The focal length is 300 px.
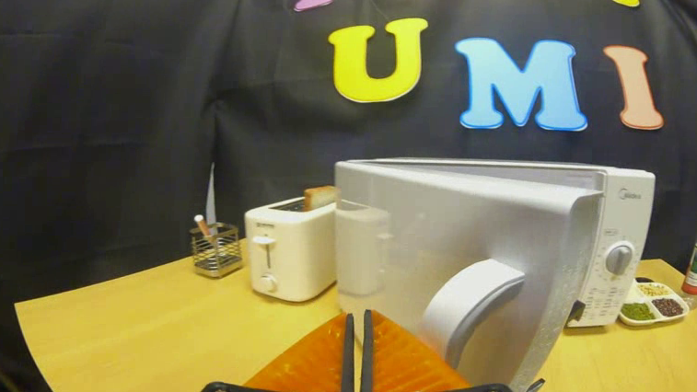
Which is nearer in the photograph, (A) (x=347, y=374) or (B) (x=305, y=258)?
(A) (x=347, y=374)

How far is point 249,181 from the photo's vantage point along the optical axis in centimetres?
98.2

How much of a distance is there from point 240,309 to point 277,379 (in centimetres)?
38.7

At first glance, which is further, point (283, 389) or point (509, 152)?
point (509, 152)

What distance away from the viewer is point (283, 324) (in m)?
0.377

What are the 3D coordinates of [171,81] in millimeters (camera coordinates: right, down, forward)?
(-623, -455, 852)

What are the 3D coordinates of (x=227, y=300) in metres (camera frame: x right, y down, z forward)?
(-0.203, 0.199, 0.449)

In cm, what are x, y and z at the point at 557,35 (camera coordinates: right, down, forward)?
(57.0, -51.6, 56.8)

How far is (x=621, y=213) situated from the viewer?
8.78 inches

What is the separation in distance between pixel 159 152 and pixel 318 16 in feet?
2.483

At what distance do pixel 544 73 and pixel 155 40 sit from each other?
122.7 centimetres

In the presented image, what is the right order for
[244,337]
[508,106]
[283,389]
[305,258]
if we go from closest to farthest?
[283,389] < [244,337] < [305,258] < [508,106]

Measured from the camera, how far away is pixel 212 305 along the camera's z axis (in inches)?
16.81

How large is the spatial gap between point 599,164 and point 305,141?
837 millimetres

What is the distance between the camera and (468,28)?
2.221ft

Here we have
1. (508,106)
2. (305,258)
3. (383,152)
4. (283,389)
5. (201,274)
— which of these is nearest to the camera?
(283,389)

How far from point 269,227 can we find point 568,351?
45.2 centimetres

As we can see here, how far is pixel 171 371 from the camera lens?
24.0 centimetres

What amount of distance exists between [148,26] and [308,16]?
23.34 inches

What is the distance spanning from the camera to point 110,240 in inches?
27.93

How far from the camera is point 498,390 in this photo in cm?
6.3

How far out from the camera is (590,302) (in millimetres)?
250

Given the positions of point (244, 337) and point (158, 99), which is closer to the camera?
point (244, 337)
